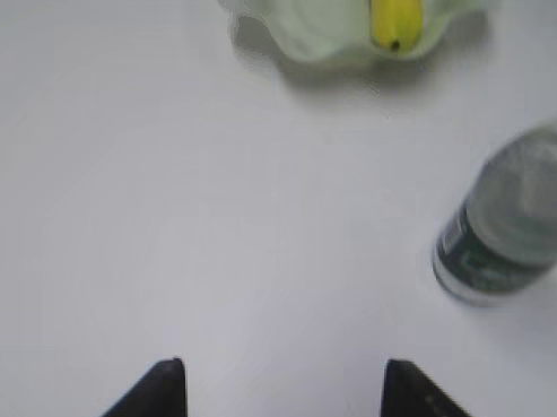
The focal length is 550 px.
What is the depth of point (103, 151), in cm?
38.7
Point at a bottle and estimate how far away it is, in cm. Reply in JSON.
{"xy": [531, 203], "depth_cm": 23.2}
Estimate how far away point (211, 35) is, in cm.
42.7
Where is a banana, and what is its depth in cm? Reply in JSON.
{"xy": [396, 20], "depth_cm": 35.5}
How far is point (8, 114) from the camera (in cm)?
40.4
